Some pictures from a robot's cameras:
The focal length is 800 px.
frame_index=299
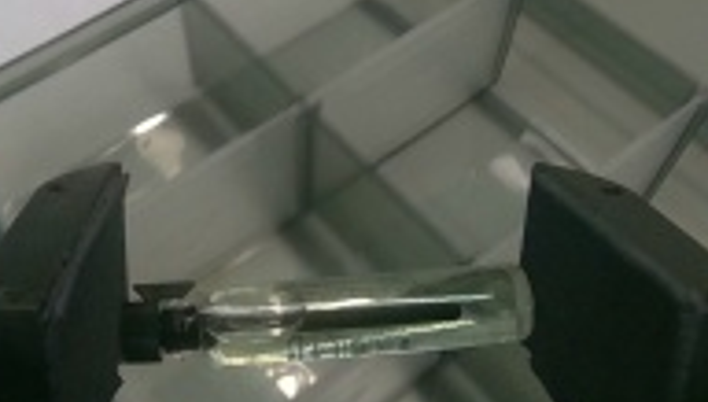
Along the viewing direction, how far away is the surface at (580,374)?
8.6 centimeters

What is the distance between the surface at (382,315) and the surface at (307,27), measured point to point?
15.4 centimeters

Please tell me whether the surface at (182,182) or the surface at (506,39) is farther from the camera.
the surface at (506,39)

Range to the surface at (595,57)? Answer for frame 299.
18.9 centimeters

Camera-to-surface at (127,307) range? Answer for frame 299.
8.4 centimeters

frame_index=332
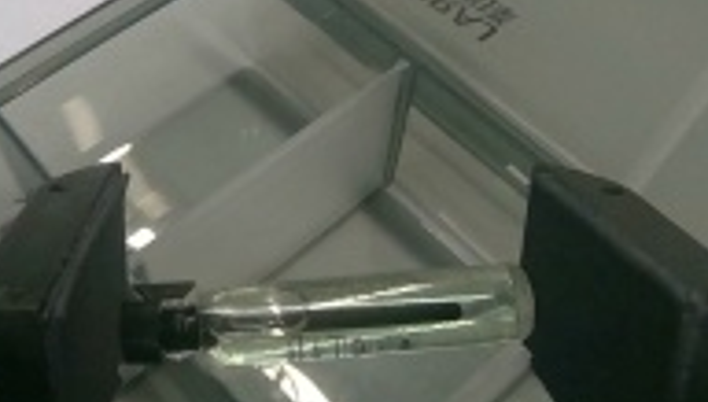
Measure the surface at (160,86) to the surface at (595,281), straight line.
12.6 centimeters

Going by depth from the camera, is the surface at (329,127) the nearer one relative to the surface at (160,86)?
yep

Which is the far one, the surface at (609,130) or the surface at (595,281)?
the surface at (609,130)

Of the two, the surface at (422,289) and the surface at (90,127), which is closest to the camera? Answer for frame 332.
the surface at (422,289)

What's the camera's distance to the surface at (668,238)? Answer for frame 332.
8.2 centimeters

